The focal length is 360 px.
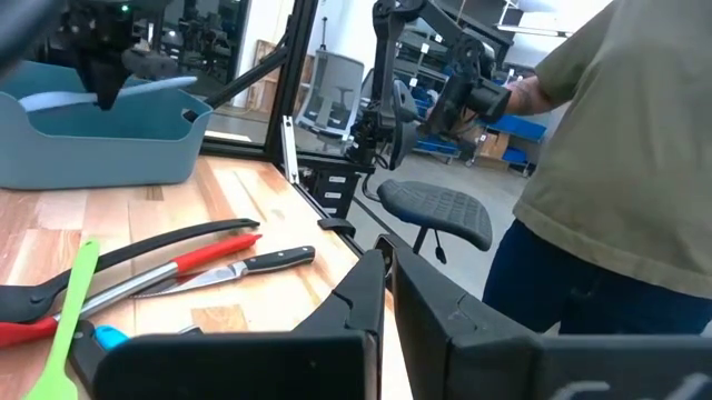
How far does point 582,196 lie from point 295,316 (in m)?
0.447

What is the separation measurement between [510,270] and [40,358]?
631 mm

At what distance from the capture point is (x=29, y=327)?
24.9cm

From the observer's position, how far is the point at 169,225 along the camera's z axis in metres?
0.444

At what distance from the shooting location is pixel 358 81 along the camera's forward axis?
3.130 metres

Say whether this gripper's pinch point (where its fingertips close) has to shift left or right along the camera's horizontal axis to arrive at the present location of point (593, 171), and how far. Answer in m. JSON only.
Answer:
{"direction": "right", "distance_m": 0.330}

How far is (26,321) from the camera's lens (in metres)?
0.257

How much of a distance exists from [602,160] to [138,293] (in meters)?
0.594

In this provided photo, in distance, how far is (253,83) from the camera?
693 millimetres

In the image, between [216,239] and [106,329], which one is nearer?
[106,329]

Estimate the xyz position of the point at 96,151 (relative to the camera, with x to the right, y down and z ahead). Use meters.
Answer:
(-0.324, -0.065, 0.440)

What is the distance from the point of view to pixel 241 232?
47.4cm

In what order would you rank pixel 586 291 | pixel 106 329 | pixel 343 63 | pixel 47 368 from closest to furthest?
pixel 47 368, pixel 106 329, pixel 586 291, pixel 343 63

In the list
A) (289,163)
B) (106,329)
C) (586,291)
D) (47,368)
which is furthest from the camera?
(289,163)

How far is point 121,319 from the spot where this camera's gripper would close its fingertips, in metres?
0.284

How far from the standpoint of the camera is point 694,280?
1.534 ft

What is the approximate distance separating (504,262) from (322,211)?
0.344 metres

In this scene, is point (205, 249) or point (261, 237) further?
point (261, 237)

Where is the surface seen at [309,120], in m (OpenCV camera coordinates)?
(-0.436, -0.745, 3.221)

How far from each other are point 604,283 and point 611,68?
12.25 inches

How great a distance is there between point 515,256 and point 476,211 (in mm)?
723

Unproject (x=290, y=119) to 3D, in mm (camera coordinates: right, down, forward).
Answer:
(-141, -176, 751)

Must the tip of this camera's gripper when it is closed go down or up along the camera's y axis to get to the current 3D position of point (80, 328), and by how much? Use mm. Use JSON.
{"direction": "down", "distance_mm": 73}

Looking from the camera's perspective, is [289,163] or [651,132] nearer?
[651,132]

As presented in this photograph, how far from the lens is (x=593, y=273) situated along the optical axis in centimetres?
53.5

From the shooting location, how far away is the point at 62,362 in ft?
0.764

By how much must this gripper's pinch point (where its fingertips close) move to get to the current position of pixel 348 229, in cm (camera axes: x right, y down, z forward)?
(-2.6, 2.2, 46.6)
